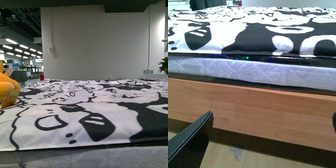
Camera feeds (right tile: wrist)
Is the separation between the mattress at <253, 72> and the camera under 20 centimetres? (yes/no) No.
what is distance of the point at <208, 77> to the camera Approximately 35 centimetres.
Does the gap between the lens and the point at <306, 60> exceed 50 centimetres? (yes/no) No.
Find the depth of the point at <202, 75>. Approximately 36 centimetres.
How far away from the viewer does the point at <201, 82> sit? Approximately 36 centimetres.
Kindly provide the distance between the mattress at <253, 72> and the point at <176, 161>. Approximately 25 centimetres.
